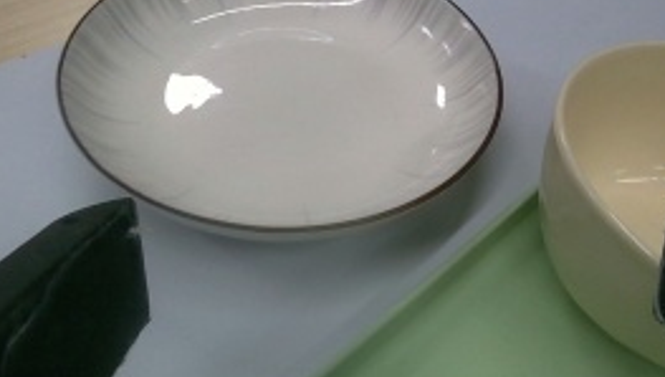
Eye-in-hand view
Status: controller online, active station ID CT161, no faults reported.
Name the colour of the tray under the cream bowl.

The tray is light green.

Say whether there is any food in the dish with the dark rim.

No, the dish with the dark rim is empty.

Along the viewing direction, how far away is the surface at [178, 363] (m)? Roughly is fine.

Around 0.18 m

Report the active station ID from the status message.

CT161

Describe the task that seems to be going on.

Handling dishes with a gripper

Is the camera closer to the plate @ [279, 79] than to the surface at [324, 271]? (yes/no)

No

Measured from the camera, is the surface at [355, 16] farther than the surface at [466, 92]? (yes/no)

Yes

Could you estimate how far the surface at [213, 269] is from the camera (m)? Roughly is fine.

Around 0.20 m

